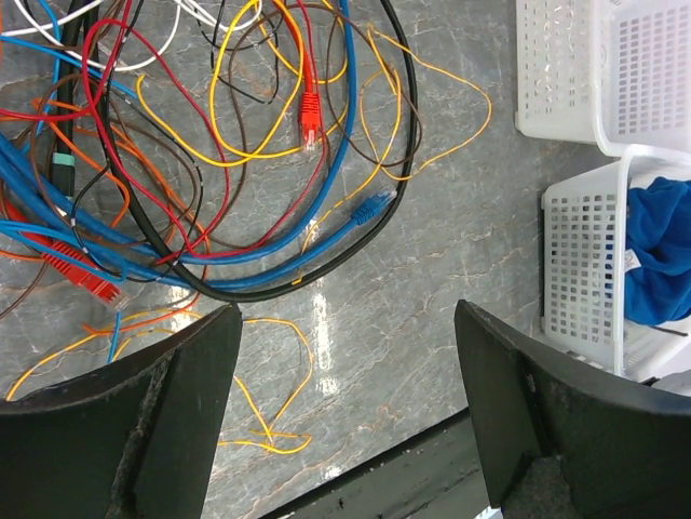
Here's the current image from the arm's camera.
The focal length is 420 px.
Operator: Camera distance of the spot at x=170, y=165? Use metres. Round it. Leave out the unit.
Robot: 0.25
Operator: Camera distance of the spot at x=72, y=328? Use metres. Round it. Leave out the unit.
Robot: 0.22
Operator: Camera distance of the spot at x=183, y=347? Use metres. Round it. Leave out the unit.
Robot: 0.10
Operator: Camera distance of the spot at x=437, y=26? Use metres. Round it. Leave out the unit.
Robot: 0.40
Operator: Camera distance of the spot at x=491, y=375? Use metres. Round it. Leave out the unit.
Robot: 0.11
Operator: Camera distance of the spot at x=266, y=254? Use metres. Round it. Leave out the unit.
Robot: 0.28
